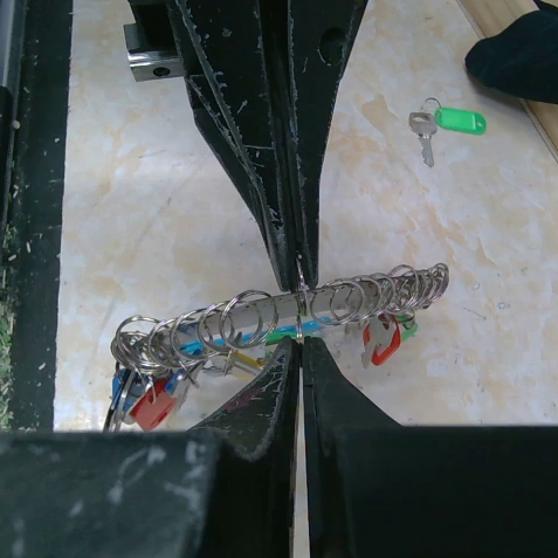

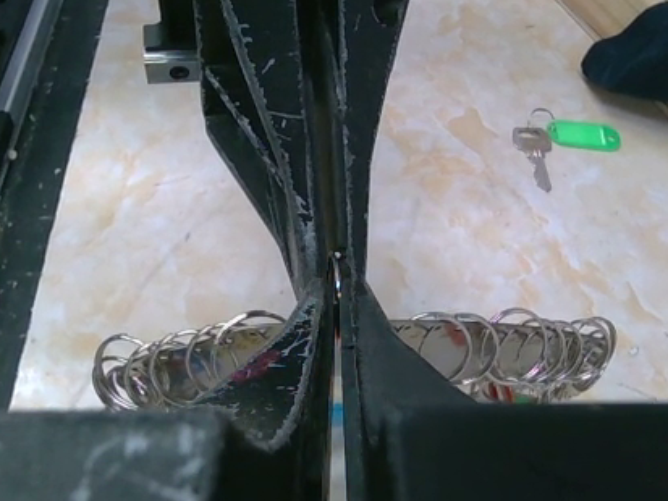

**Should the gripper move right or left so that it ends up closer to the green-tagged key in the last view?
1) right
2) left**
1

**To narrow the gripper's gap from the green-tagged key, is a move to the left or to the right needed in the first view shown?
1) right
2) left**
1

